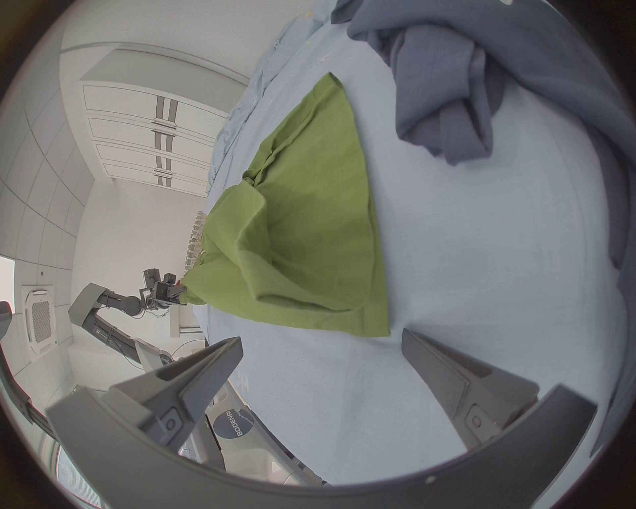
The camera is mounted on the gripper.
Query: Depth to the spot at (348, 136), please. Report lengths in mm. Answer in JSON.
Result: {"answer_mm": 121}
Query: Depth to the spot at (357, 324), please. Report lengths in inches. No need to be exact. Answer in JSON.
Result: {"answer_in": 4}
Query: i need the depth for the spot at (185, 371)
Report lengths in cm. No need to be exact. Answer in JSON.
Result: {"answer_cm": 5}
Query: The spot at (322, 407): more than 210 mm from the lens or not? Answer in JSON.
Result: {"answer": false}
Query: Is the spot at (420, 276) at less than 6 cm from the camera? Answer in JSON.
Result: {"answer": false}
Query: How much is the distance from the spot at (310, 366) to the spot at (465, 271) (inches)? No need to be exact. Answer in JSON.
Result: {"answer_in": 5}
